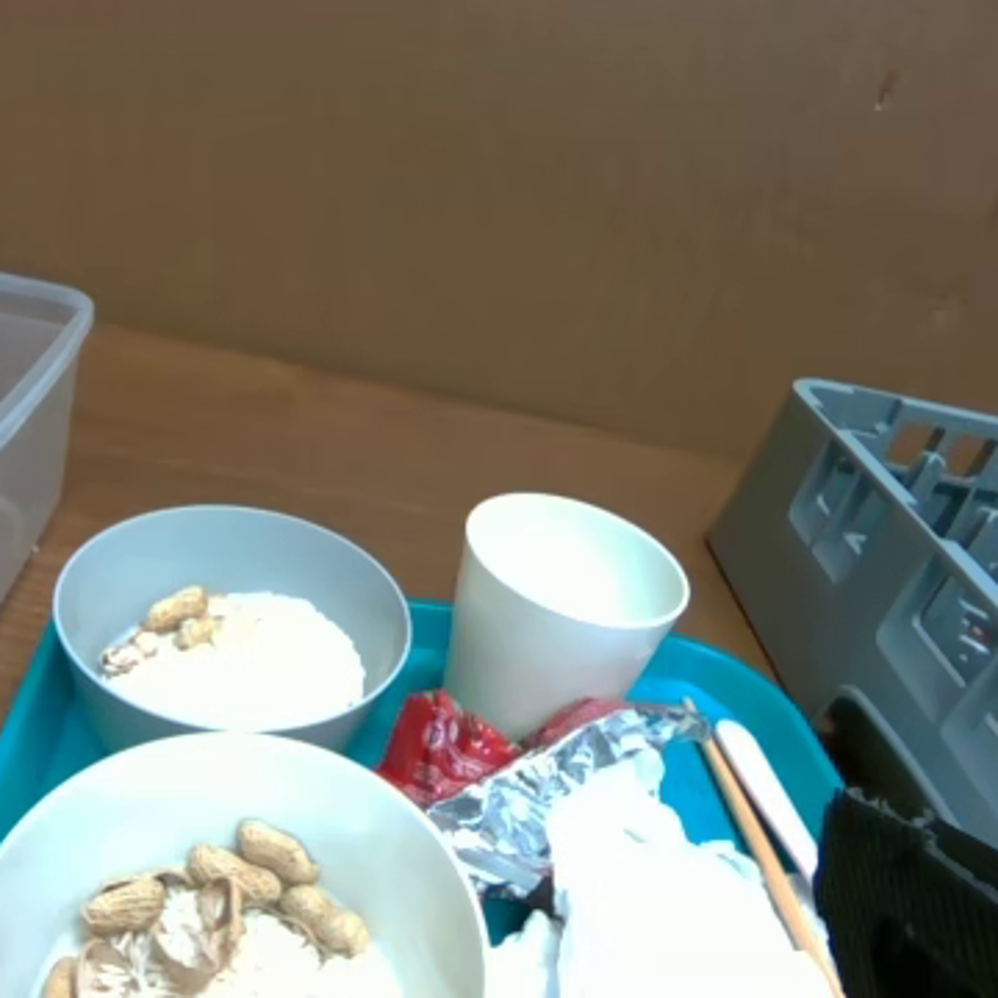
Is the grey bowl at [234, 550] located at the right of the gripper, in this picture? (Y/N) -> N
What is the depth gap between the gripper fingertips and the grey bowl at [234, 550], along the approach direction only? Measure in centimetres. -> Measured along the approach axis, the fingertips are short of the grey bowl at [234, 550] by 23.6 centimetres.
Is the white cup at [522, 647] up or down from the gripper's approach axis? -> For pointing at the white cup at [522, 647], the required vertical shift in the gripper's own frame is down.
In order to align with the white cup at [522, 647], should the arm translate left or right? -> To center on the white cup at [522, 647], the arm must translate right.
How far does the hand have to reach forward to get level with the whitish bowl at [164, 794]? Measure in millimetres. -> Counting only the direction the gripper points, the whitish bowl at [164, 794] is ahead of the jaw tips by 113 millimetres.
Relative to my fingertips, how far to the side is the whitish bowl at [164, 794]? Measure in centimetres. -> The lateral move that lines the hand up with the whitish bowl at [164, 794] is 6.1 centimetres left.
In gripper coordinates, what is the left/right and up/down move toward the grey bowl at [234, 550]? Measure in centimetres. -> Aligning the claw with the grey bowl at [234, 550] in the gripper's own frame takes 6.1 centimetres left and 9.9 centimetres down.
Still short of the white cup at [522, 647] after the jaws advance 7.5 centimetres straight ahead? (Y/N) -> Y
